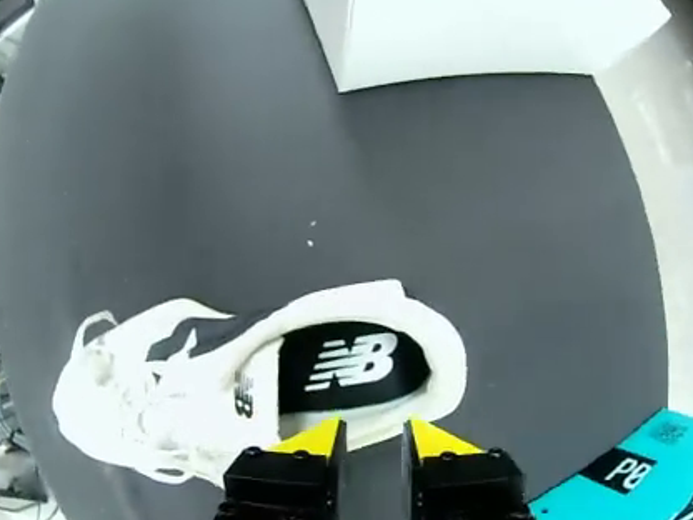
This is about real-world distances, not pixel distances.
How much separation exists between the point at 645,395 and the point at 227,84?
528mm

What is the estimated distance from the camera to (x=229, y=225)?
25.1cm

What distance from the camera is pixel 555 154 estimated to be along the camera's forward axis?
282 mm

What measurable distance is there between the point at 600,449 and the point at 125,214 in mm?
500

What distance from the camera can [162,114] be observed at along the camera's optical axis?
0.841 feet

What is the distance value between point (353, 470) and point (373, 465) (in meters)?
0.016

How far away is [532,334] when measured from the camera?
0.859ft

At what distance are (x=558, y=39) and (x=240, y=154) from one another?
0.930 feet

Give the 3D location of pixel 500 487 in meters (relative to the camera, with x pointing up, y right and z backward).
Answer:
(-0.053, 0.036, -0.064)

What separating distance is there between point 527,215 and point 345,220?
155mm

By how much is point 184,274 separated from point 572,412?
357 millimetres

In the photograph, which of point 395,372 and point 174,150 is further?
point 174,150

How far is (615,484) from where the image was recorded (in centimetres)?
20.5

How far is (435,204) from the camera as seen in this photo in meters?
0.265

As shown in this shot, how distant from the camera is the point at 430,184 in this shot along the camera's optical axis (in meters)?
0.267

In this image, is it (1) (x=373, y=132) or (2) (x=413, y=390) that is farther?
(1) (x=373, y=132)

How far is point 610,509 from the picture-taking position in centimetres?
17.9

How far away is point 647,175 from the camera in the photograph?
0.277 m

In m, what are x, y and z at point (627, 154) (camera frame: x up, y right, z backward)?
(0.130, 0.311, -0.293)

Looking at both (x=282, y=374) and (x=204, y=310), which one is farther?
(x=204, y=310)

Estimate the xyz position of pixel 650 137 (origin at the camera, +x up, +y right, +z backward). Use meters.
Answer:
(0.146, 0.324, -0.261)
